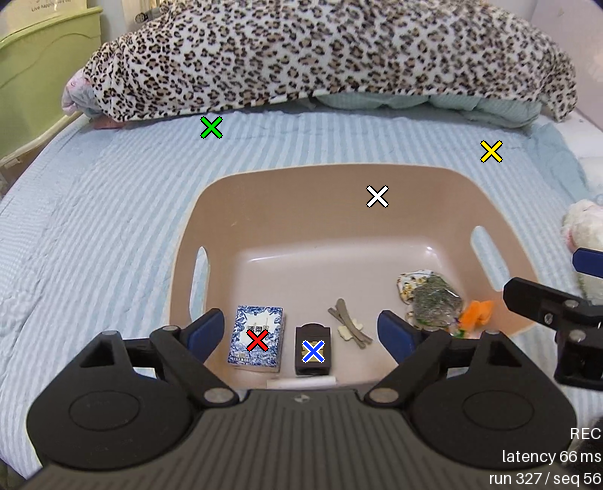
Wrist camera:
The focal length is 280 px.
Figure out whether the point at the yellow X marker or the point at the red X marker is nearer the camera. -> the point at the red X marker
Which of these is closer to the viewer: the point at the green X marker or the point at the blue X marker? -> the point at the blue X marker
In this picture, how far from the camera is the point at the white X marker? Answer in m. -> roughly 0.301 m
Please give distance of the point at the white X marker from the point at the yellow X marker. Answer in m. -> roughly 0.427 m
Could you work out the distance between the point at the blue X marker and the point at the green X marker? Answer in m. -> roughly 0.535 m
